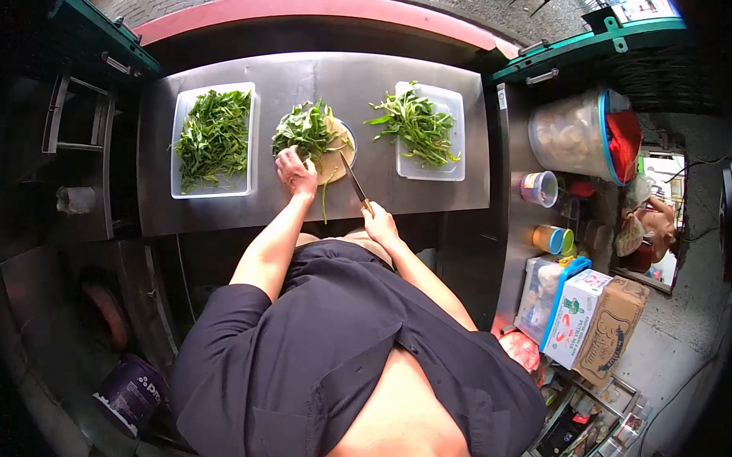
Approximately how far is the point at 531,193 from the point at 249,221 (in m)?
1.09

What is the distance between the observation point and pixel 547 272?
2.929 ft

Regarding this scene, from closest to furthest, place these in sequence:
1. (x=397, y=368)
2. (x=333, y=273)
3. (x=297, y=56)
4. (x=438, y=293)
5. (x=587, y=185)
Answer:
(x=397, y=368) < (x=333, y=273) < (x=438, y=293) < (x=297, y=56) < (x=587, y=185)

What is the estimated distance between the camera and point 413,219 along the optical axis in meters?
1.77

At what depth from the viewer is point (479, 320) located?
1129 millimetres

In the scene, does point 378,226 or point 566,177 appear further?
point 566,177

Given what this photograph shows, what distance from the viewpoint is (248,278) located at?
0.38m

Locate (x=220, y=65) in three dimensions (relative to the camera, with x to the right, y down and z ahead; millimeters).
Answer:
(-481, -540, 584)

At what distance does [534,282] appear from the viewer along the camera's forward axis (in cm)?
95.8

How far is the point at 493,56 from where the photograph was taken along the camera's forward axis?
0.86 metres

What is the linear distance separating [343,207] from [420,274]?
44.3cm

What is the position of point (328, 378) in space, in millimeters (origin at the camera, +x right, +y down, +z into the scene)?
(-29, 120, 170)

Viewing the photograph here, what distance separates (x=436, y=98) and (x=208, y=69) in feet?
2.67

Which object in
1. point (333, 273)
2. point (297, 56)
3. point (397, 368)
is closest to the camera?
point (397, 368)

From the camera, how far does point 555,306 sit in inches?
31.85

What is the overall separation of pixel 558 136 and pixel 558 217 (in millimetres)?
507

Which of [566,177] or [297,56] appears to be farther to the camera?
[566,177]

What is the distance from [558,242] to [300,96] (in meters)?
1.22

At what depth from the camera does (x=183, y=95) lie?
1.861 ft

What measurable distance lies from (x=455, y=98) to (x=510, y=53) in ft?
1.77

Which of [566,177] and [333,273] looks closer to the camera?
[333,273]

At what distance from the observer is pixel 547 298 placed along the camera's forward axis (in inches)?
34.91

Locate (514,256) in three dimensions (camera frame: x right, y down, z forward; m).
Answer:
(0.684, 0.128, 0.994)
